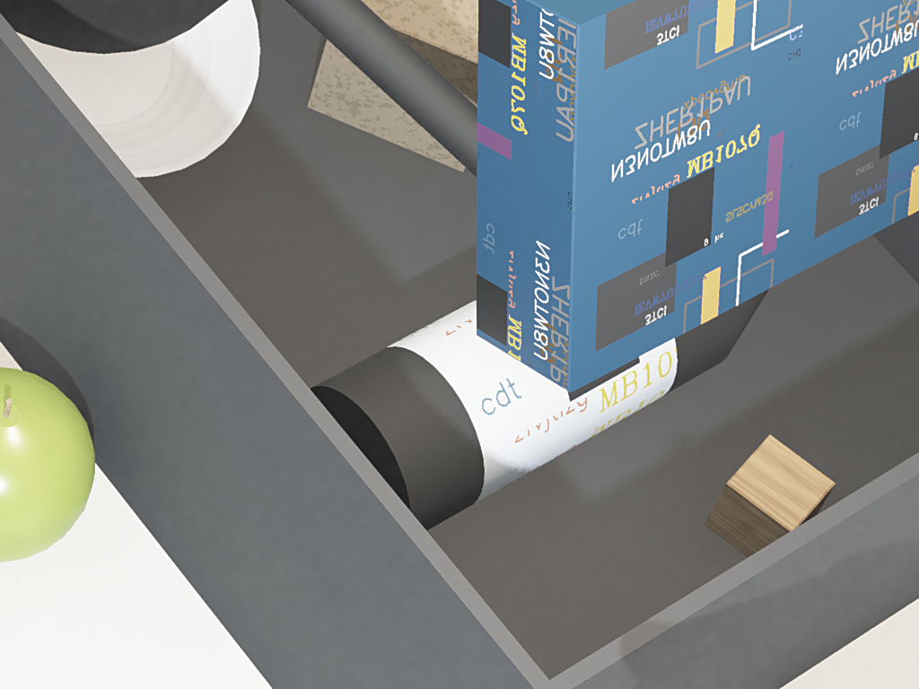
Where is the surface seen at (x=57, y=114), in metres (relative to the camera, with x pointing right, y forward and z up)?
(-0.157, 1.266, 0.090)

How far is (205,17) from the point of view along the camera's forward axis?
142.7 cm

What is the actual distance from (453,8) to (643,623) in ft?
1.254

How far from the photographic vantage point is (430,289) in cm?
146.6

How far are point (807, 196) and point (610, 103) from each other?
149 millimetres

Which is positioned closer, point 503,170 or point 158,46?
point 503,170

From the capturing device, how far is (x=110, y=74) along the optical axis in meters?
1.457

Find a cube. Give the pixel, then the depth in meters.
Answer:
[768,498], 1.397 meters

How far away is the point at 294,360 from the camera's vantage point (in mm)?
1427

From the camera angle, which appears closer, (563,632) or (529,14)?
(529,14)

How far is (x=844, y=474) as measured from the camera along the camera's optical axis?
1459 millimetres

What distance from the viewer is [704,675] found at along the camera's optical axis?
1.281 metres

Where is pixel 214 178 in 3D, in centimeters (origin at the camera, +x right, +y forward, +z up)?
(-11.1, 147.5, 7.6)

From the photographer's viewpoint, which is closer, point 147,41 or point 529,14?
point 529,14

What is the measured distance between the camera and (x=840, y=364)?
1494mm

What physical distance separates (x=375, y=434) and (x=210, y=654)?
4.49 inches

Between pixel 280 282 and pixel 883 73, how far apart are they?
0.933ft

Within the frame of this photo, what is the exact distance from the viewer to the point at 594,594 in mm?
1392
